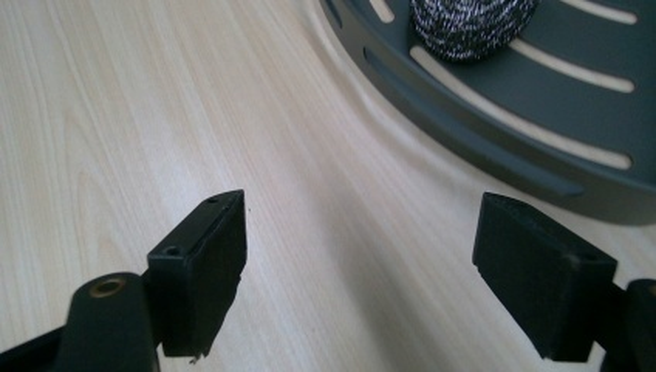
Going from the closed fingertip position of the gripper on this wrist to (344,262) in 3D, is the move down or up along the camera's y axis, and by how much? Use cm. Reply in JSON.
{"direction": "down", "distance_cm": 3.0}

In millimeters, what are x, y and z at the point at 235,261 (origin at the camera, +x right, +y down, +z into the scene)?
(-25, 20, 91)

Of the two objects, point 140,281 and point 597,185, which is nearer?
point 140,281

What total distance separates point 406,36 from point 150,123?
154 millimetres

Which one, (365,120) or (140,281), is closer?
(140,281)

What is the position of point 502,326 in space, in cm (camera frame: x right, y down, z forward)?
(7.5, 6.0, 14.4)

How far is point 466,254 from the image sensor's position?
154 mm

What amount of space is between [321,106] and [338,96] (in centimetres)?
1.1

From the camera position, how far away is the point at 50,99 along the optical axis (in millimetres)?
209

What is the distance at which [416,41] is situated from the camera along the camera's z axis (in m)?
0.186

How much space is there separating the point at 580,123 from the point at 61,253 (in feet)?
0.901

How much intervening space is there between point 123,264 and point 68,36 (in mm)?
161

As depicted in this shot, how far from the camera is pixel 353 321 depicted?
0.153m

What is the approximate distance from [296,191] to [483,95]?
0.108 m

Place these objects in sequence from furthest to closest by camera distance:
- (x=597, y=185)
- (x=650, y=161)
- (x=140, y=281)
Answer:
(x=650, y=161), (x=597, y=185), (x=140, y=281)

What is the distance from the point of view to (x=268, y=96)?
18.9 centimetres

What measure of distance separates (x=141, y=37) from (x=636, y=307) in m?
0.259

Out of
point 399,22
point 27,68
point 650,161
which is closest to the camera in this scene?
point 650,161

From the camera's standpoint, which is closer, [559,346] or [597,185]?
[559,346]

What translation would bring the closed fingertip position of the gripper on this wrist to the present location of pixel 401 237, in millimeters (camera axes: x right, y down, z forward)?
(26, 18, 47)

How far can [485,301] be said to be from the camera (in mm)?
147

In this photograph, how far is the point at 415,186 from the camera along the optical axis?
0.165 meters

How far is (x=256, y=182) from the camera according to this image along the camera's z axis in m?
0.177

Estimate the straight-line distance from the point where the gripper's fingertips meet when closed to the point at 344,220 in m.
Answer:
0.054

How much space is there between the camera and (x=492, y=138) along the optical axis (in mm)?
140

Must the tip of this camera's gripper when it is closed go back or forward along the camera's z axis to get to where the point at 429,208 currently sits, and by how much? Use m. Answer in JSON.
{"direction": "forward", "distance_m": 0.049}

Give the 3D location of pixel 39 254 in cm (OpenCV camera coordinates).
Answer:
(-15.6, 3.8, 18.1)
